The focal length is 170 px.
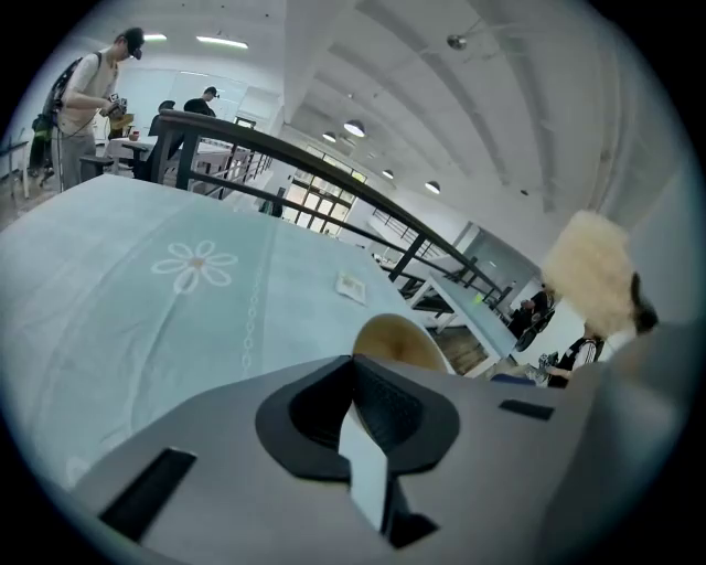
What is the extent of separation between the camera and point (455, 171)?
452.2cm

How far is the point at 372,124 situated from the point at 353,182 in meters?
5.773

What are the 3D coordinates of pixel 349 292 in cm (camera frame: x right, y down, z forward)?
(-0.4, 4.3, 41.9)

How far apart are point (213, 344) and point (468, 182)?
6.729 meters

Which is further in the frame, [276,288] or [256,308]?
[276,288]

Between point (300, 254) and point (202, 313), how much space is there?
0.300 metres

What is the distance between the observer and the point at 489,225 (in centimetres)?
387.5

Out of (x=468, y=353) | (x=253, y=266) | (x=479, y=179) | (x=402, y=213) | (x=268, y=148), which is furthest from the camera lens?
(x=479, y=179)

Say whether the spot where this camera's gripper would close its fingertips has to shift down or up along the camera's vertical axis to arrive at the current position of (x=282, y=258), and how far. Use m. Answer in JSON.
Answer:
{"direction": "up", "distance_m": 0.096}

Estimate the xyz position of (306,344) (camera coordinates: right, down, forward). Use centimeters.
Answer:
(-7.0, 10.9, 24.7)

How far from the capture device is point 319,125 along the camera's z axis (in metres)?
4.394

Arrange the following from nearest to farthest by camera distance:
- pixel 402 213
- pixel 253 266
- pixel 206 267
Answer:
pixel 206 267 < pixel 253 266 < pixel 402 213

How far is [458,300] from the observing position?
1.076 meters

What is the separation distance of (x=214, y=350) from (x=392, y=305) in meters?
0.443

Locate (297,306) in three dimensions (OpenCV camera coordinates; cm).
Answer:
(-10.0, 5.7, 30.0)

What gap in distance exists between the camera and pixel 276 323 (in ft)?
0.812

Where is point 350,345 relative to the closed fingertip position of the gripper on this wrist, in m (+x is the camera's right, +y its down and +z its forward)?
(-0.009, 0.075, 0.181)

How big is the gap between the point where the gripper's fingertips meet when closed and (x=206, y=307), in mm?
235

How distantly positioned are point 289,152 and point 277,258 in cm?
48.9

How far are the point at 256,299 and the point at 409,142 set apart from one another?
20.988 ft

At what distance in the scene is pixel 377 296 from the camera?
0.487 meters

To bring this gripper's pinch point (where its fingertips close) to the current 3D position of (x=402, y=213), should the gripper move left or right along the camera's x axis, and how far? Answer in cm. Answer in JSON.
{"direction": "right", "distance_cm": 29.4}

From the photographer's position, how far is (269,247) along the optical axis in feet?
1.316

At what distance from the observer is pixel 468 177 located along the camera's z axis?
14.325ft

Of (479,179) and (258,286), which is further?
(479,179)

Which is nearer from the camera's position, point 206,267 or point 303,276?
point 206,267

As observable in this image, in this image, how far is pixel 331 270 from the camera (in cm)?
46.9
